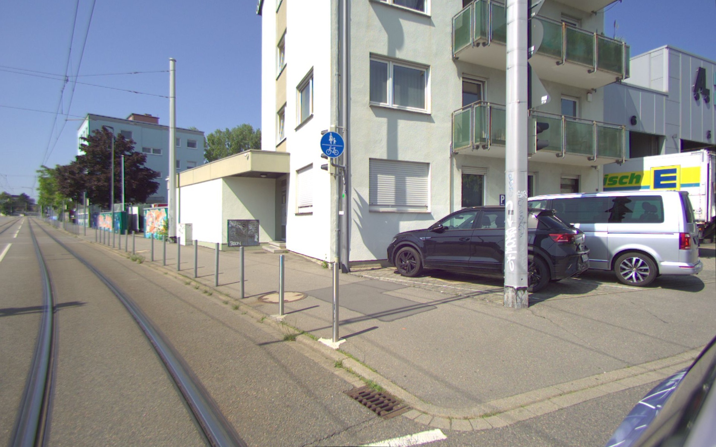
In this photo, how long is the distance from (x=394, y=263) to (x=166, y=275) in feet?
19.8

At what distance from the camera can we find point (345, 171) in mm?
8972

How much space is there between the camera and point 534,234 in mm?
6634

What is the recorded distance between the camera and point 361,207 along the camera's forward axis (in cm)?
986

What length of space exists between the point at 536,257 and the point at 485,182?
5538 mm

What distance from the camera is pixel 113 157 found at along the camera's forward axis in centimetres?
4249

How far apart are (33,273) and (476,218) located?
11305 mm

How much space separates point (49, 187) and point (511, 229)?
96.5 m

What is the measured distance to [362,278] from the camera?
27.0 feet

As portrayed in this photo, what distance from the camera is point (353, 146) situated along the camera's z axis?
972 centimetres

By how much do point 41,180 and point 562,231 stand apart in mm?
97454

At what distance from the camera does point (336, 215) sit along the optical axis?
31.0ft

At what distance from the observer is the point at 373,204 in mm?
10153

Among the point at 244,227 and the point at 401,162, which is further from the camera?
the point at 244,227

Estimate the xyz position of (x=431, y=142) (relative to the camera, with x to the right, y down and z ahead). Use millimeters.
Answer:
(2264, -2147, 10731)

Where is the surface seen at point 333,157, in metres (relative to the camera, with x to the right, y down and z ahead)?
(-0.45, -1.38, 8.58)

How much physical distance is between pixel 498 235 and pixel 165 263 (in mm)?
10105

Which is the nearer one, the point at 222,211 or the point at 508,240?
the point at 508,240

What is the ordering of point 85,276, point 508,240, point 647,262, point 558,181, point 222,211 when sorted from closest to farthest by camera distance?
point 508,240 → point 647,262 → point 85,276 → point 558,181 → point 222,211

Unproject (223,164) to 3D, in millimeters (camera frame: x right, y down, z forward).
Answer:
(-5089, -2064, 14516)

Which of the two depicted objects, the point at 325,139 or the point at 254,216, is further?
the point at 254,216

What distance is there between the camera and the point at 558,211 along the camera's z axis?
25.0 feet

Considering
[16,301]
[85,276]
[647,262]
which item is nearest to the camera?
[16,301]
